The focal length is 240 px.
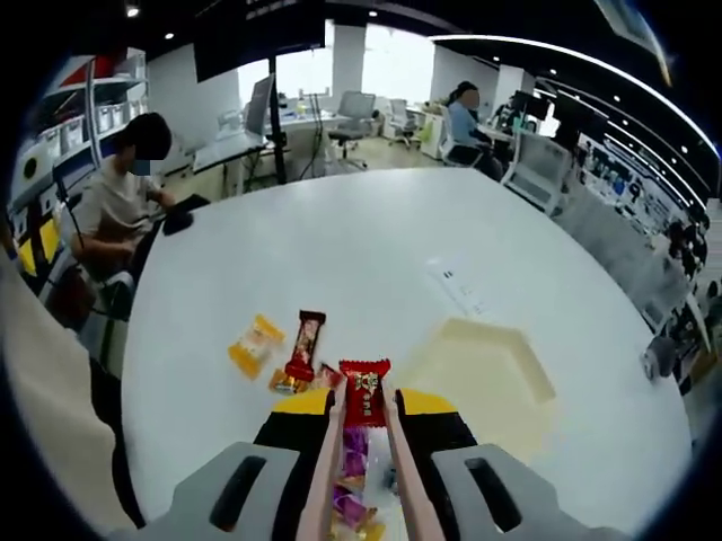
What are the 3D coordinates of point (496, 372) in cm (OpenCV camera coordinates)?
(17.5, 12.5, 26.7)

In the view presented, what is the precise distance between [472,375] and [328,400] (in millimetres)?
243

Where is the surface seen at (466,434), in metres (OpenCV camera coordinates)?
(0.033, 0.051, 0.061)

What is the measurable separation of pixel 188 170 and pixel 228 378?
176.48 inches

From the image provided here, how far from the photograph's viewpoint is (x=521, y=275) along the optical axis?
1.372 feet

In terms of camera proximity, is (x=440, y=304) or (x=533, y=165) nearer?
(x=440, y=304)

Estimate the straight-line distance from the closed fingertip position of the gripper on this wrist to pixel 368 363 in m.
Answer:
0.014

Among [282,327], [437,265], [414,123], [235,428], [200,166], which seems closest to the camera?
[235,428]

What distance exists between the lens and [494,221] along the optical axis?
1.855ft

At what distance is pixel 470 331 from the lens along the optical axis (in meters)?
0.293

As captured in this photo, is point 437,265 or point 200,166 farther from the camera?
point 200,166

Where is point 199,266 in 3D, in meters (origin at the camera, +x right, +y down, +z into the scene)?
(-0.322, -0.023, 0.381)

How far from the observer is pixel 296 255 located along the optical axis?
1.362 ft

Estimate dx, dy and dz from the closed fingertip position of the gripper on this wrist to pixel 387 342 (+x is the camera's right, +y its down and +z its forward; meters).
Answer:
(0.017, 0.028, 0.178)

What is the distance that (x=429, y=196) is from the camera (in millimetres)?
624

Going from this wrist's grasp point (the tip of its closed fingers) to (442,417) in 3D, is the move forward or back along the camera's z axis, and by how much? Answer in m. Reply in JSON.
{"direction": "back", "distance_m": 0.055}

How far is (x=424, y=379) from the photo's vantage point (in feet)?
0.861

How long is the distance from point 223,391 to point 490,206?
2.516ft

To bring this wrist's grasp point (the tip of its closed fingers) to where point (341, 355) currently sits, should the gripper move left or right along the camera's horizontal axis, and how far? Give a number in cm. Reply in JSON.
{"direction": "left", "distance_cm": 4.2}

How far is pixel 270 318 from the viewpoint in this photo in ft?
1.045

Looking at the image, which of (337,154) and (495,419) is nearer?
(495,419)

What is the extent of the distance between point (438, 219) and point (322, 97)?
440.2 cm

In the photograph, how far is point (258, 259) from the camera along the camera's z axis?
40.1 centimetres

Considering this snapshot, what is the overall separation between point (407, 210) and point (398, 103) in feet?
13.349

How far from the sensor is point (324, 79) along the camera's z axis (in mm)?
3184

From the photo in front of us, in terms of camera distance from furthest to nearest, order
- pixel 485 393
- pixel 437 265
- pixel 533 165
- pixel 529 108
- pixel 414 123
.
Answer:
1. pixel 414 123
2. pixel 529 108
3. pixel 533 165
4. pixel 437 265
5. pixel 485 393

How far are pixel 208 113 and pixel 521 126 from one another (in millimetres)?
4952
